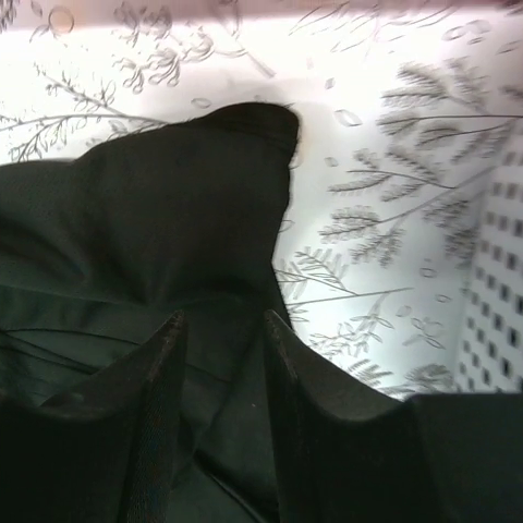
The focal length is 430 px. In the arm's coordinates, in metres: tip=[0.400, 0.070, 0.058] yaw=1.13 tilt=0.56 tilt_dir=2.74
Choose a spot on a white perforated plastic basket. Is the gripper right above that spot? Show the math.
White perforated plastic basket: pixel (519, 321)
Where the gripper would land: (226, 290)
Offset right in the picture ≈ 0.093 m
Offset up in the picture ≈ 0.007 m (as if seen from straight overhead; perspective puts the point's pixel below the landing spot)
Picture right, in the arm's axes = (cos(yaw), sin(yaw)) = (cos(1.13), sin(1.13)) = (0.427, 0.904)
Picture up, in the arm's axes = (-sin(yaw), cos(yaw)) = (-0.904, 0.427)
Move = offset right · picture right + offset up · picture up = 0.093 · (0.427, 0.904) + 0.007 · (-0.904, 0.427) = (0.033, 0.087) m
Target = tip + move = (0.400, 0.070) + (0.033, 0.087) = (0.433, 0.157) m
Length of the move = √(0.033² + 0.087²) = 0.093 m
Lined up (within 0.02 m)? 0.093 ≥ 0.02, so no
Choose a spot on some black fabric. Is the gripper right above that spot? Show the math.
Black fabric: pixel (27, 275)
Where the gripper would land: (226, 290)
Offset right in the picture ≈ -0.073 m
Offset up in the picture ≈ 0.013 m
Picture right, in the arm's axes = (cos(yaw), sin(yaw)) = (cos(1.13), sin(1.13)) = (0.427, 0.904)
Picture up, in the arm's axes = (-sin(yaw), cos(yaw)) = (-0.904, 0.427)
Move = offset right · picture right + offset up · picture up = -0.073 · (0.427, 0.904) + 0.013 · (-0.904, 0.427) = (-0.043, -0.060) m
Target = tip + move = (0.400, 0.070) + (-0.043, -0.060) = (0.357, 0.010) m
Length of the move = √((-0.043)² + (-0.060)²) = 0.074 m
Lined up (within 0.02 m)? 0.074 ≥ 0.02, so no
